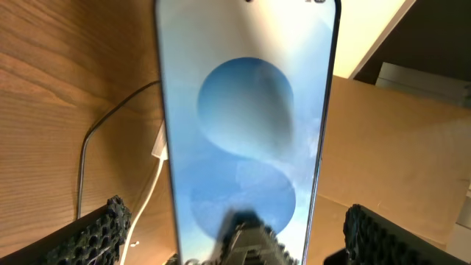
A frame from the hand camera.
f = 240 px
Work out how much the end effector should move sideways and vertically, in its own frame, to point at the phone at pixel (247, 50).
Aligning the claw with the phone at pixel (247, 50) in the tool frame takes 0.2in right and 2.3in up.
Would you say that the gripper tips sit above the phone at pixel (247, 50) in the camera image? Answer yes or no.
No.
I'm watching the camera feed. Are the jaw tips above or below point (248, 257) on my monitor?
In the image, the jaw tips are above point (248, 257).
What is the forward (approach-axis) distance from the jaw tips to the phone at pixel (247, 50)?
In the gripper's forward direction, the gap from the tips to the phone at pixel (247, 50) measures 1.4in.
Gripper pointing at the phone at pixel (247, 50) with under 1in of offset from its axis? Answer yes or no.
no
